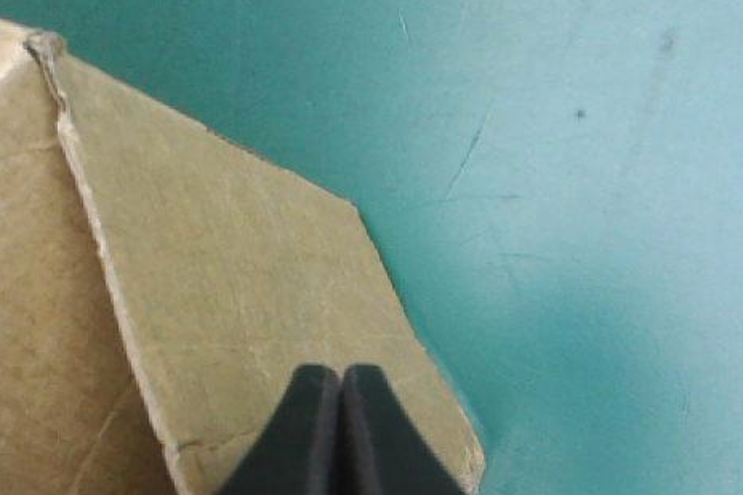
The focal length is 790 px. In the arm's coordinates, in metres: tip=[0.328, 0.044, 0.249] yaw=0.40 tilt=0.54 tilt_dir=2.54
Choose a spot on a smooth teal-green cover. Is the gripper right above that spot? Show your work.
Smooth teal-green cover: pixel (564, 76)
Spot straight below the gripper: (475, 346)
Offset right in the image ≈ 0.031 m
Offset up in the image ≈ 0.097 m
Image right, in the arm's axes = (cos(yaw), sin(yaw)) = (cos(0.40), sin(0.40)) = (0.921, 0.389)
Image up, in the arm's axes = (-sin(yaw), cos(yaw)) = (-0.389, 0.921)
Move = offset right × image right + offset up × image up = 0.031 × (0.921, 0.389) + 0.097 × (-0.389, 0.921) = (-0.009, 0.101) m
Goal = tip + move = (0.328, 0.044) + (-0.009, 0.101) = (0.319, 0.145) m
Length of the move = √((-0.009)² + 0.101²) = 0.101 m
Lined up (within 0.02 m)? 0.101 ≥ 0.02, so no
